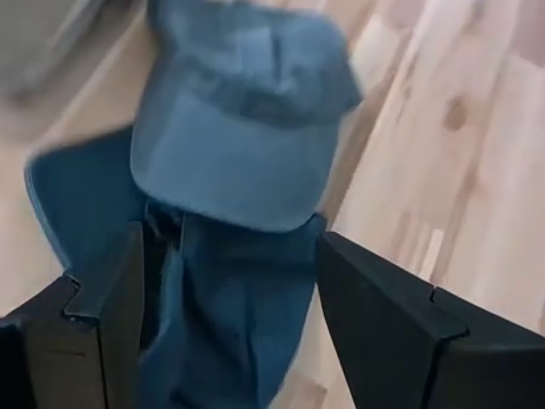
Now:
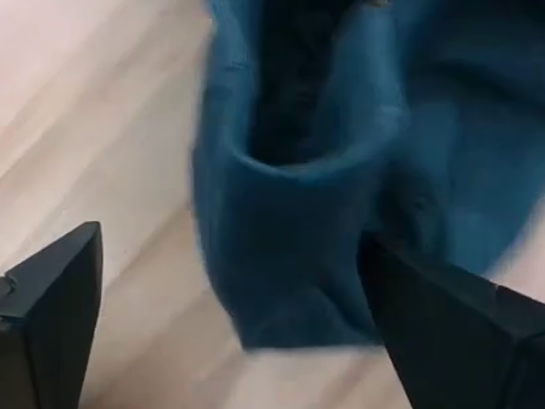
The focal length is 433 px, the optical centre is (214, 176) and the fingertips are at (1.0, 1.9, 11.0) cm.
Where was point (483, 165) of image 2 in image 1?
[264, 308]
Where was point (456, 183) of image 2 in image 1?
[254, 319]
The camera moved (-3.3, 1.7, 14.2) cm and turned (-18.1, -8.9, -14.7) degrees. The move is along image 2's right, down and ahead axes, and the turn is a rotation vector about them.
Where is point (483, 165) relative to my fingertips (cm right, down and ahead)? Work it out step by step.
In image 1: (264, 308)
Lens distortion: small
With the camera's turn undone = (264, 308) rotated by (18.1, 8.9, 14.7) degrees = (312, 187)
Parallax in x = 312 − 483 = -171 px
Pixels from centre = 312 − 214 = 98 px
Depth = (focal length × move right − pixels from centre × move ahead) / parallax = (433 × (-3.3) − 98 × 14.2) / (-171) = (-1428.9 − 1391.6) / (-171) = -2820.5 / (-171) = 16.5 cm
Right of the camera = (x − centre x) × depth / focal length = (483 − 214) × 16.5 / 433 = 10.3 cm
Down from the camera = (y − centre y) × depth / focal length = (165 − 176) × 16.5 / 433 = -0.4 cm
From the fingertips = (right, down, depth) − fingertips = (10.3, -0.4, 16.5) − (1.0, 1.9, 11.0) = (9.3, -2.3, 5.5) cm
Would the fingertips close on that exact spot? no
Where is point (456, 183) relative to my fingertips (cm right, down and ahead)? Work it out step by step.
In image 1: (254, 319)
Lens distortion: small
With the camera's turn undone = (254, 319) rotated by (18.1, 8.9, 14.7) degrees = (299, 194)
Parallax in x = 299 − 456 = -157 px
Pixels from centre = 299 − 214 = 85 px
Depth = (focal length × move right − pixels from centre × move ahead) / parallax = (433 × (-3.3) − 85 × 14.2) / (-157) = (-1428.9 − 1207) / (-157) = -2635.9 / (-157) = 16.8 cm
Right of the camera = (x − centre x) × depth / focal length = (456 − 214) × 16.8 / 433 = 9.4 cm
Down from the camera = (y − centre y) × depth / focal length = (183 − 176) × 16.8 / 433 = 0.3 cm
From the fingertips = (right, down, depth) − fingertips = (9.4, 0.3, 16.8) − (1.0, 1.9, 11.0) = (8.4, -1.6, 5.8) cm
Would the fingertips close on that exact spot? no
